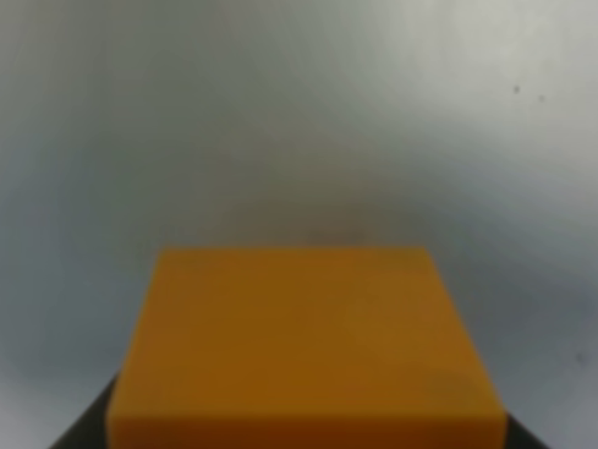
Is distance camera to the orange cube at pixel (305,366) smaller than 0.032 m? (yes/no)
no

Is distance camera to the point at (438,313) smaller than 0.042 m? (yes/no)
no

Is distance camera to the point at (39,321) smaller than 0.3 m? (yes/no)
yes

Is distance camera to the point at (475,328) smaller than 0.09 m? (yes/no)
no

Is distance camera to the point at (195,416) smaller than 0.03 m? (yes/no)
no

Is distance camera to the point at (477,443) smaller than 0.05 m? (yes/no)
no

